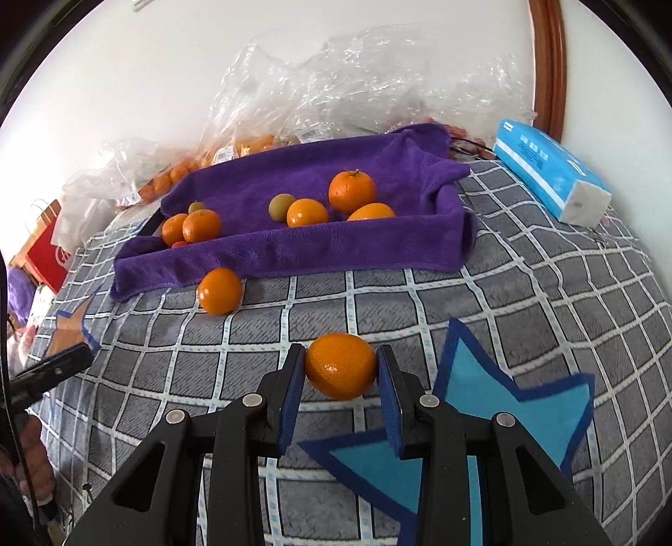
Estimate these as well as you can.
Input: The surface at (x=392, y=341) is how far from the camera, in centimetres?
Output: Roughly 14.5 centimetres.
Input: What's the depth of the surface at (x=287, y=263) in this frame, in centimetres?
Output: The depth is 18.5 centimetres.
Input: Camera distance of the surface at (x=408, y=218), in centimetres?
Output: The depth is 16.4 centimetres.
